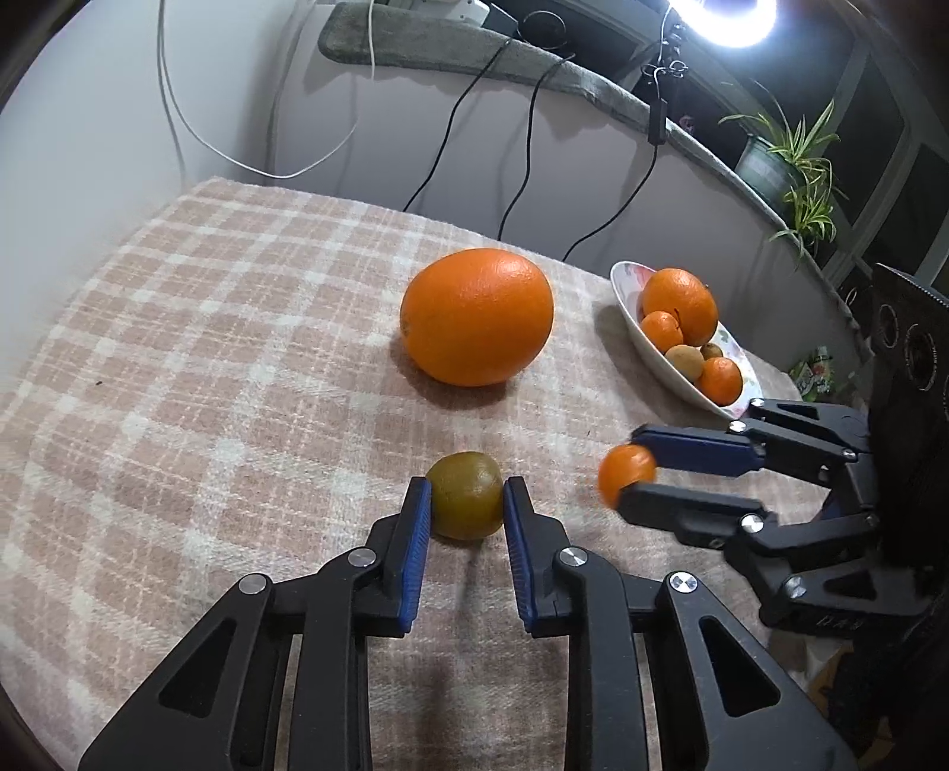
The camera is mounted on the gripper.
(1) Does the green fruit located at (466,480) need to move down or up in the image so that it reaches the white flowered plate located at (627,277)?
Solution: Up
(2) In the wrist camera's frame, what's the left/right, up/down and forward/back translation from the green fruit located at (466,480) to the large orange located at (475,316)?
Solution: Right: 0.4 centimetres / up: 5.9 centimetres / forward: 2.3 centimetres
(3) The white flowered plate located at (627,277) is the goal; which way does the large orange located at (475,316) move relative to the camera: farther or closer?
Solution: Farther
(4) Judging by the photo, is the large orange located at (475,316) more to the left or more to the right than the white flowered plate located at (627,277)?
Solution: Left
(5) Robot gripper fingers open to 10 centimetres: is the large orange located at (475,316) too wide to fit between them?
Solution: No
